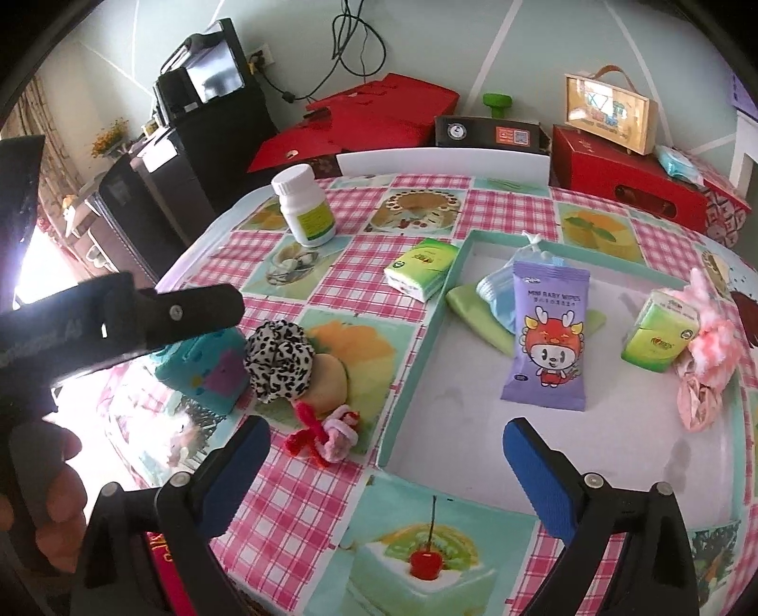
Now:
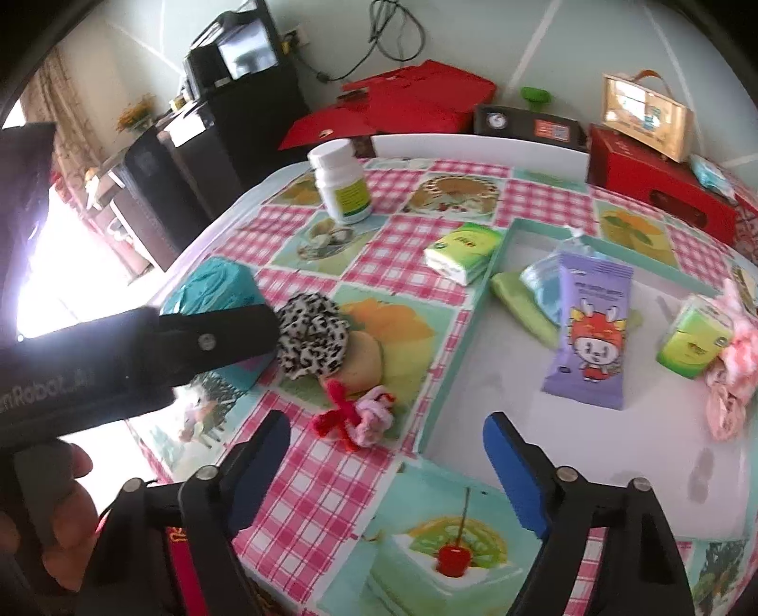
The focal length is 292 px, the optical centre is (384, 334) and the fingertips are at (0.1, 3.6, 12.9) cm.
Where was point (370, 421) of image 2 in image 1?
[336, 439]
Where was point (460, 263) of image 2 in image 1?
[417, 280]
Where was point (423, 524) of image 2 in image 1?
[394, 532]
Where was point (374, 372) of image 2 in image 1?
[339, 392]
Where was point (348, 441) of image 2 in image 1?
[319, 458]
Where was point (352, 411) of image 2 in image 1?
[320, 430]
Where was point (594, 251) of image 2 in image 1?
[552, 256]
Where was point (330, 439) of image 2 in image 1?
[303, 457]
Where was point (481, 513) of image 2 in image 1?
[449, 519]
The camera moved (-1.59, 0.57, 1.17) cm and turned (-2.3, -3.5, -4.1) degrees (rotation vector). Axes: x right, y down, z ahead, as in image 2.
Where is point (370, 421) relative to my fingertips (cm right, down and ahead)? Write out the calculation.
In image 1: (336, 439)
Lens distortion: too large to triangulate
Estimated depth: about 16.6 cm
Right of the camera: about -0.8 cm
Down from the camera: about 5.2 cm
From the fingertips = (right, down, depth) - fingertips = (-0.8, 5.2, 16.6) - (0.1, 3.6, 12.9) = (-0.9, 1.6, 3.7) cm
Would closing now pinch that exact spot? no
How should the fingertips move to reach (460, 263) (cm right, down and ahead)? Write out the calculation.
In image 1: (417, 280)
Lens distortion: too large to triangulate
Estimated depth: about 22.7 cm
Right of the camera: about 6.2 cm
Down from the camera: about -5.8 cm
From the fingertips = (right, down, depth) - fingertips = (6.2, -5.8, 22.7) - (0.1, 3.6, 12.9) = (6.1, -9.4, 9.8) cm
Would closing now pinch that exact spot? no
